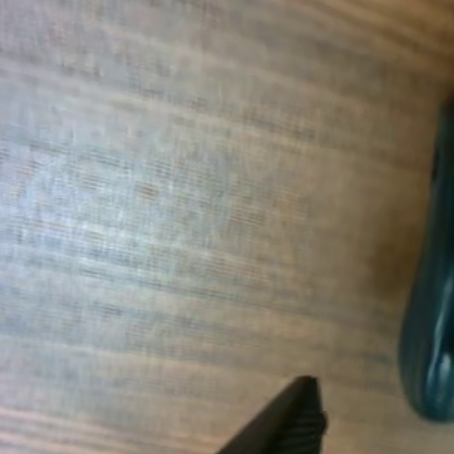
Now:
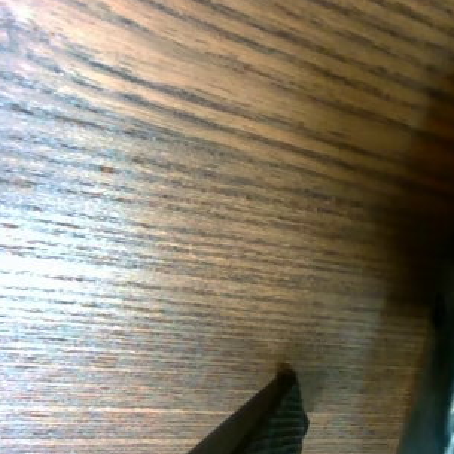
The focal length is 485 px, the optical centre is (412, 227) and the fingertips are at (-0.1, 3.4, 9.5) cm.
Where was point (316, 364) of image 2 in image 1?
[325, 223]
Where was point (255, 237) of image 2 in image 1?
[273, 85]
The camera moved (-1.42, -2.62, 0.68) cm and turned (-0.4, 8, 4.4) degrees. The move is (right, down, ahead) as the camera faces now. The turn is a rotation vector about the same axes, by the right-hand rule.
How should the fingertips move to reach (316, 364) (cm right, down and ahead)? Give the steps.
In image 1: (325, 223)
Lens distortion: small
With the camera's turn undone = (325, 223) rotated by (0.4, -8, -4.4) degrees = (253, 229)
Disparity in y = 229 − 364 = -135 px
Pixels from centre = 229 − 227 = 2 px
Depth = (focal length × move down − pixels from centre × move ahead) ÷ disparity = (485 × (-2.62) − 2 × 0.68) ÷ (-135) = (-1270.7 − 1.36) ÷ (-135) = -1272.06 ÷ (-135) = 9.4 cm
Right of the camera = (x − centre x) × depth ÷ focal length = (316 − 412) × 9.4 ÷ 485 = -1.9 cm
Down from the camera = (y − centre y) × depth ÷ focal length = (364 − 227) × 9.4 ÷ 485 = 2.7 cm
From the fingertips = (right, down, depth) − fingertips = (-1.9, 2.7, 9.4) − (-0.1, 3.4, 9.5) = (-1.8, -0.7, -0.1) cm
Between the fingers? yes
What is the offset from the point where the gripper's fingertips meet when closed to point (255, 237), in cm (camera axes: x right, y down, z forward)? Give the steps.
In image 1: (273, 85)
Lens distortion: small
With the camera's turn undone = (273, 85) rotated by (0.4, -8, -4.4) degrees = (184, 88)
Disparity in y = 88 − 237 = -149 px
Pixels from centre = 88 − 227 = -139 px
Depth = (focal length × move down − pixels from centre × move ahead) ÷ disparity = (485 × (-2.62) − (-139) × 0.68) ÷ (-149) = (-1270.7 − (-94.52)) ÷ (-149) = -1176.18 ÷ (-149) = 7.9 cm
Right of the camera = (x − centre x) × depth ÷ focal length = (255 − 412) × 7.9 ÷ 485 = -2.6 cm
Down from the camera = (y − centre y) × depth ÷ focal length = (237 − 227) × 7.9 ÷ 485 = 0.2 cm
From the fingertips = (right, down, depth) − fingertips = (-2.6, 0.2, 7.9) − (-0.1, 3.4, 9.5) = (-2.5, -3.2, -1.6) cm
Between the fingers? no
